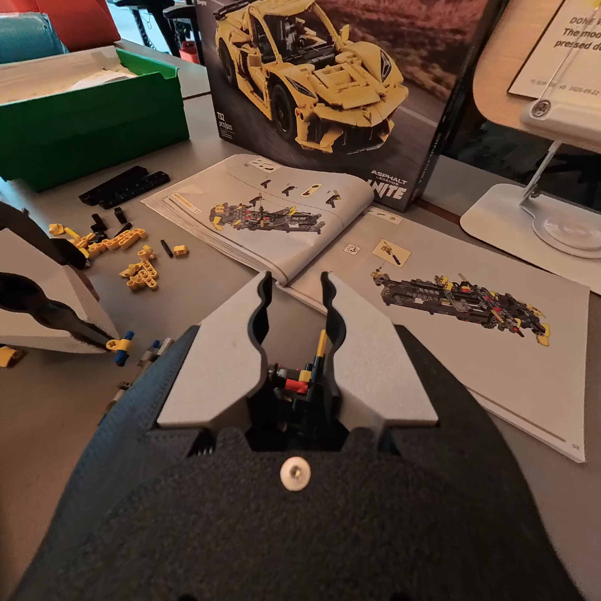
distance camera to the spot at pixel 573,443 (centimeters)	18.0
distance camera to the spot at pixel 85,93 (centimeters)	34.3
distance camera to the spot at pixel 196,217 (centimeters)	33.8
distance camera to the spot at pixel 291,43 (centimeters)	30.7
